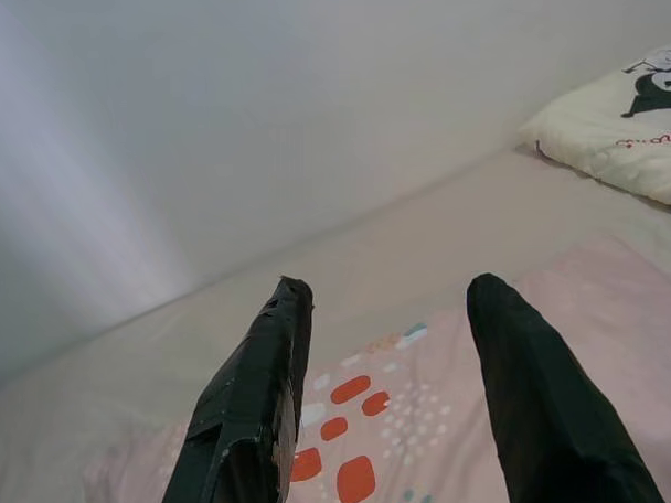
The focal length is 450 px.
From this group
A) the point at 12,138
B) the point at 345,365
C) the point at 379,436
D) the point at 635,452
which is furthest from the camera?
the point at 12,138

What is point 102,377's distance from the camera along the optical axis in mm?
821

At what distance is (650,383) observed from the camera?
330mm

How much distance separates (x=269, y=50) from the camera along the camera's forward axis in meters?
0.809

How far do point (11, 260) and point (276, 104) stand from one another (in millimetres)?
571

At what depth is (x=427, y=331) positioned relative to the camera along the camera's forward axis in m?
0.442

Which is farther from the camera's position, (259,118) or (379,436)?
(259,118)

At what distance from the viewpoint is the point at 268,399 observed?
2.60 inches

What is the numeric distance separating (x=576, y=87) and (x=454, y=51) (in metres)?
0.321

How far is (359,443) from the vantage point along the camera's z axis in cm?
35.1

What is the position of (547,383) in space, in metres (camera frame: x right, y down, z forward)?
(0.033, 0.020, 0.068)

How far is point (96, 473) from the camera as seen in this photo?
50.5cm

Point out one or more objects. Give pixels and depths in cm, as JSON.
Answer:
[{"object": "spotted fabric", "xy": [350, 473], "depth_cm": 33.3}]

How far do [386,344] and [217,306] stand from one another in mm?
508

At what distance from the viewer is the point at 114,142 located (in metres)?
0.814

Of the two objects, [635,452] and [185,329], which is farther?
[185,329]

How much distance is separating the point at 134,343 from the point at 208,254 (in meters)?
0.220

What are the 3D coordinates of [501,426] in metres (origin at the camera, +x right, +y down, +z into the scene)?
(0.030, 0.032, 0.081)
